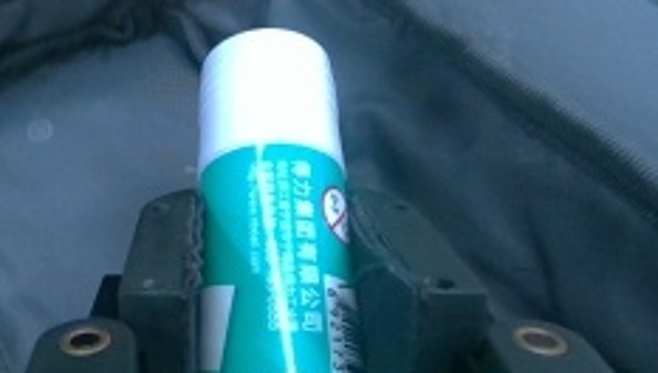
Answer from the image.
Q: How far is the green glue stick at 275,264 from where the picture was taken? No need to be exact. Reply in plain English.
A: The distance from the camera to the green glue stick at 275,264 is 8 cm.
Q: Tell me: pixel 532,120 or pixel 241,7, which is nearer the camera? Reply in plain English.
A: Between pixel 241,7 and pixel 532,120, the nearer to the camera turns out to be pixel 532,120.
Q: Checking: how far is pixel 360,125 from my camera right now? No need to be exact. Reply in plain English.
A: In this image, the depth of pixel 360,125 is roughly 16 cm.
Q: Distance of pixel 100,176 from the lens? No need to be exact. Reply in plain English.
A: The distance between the lens and pixel 100,176 is 15 cm.
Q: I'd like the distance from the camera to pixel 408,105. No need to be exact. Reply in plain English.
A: Pixel 408,105 sits 15 cm from the camera.
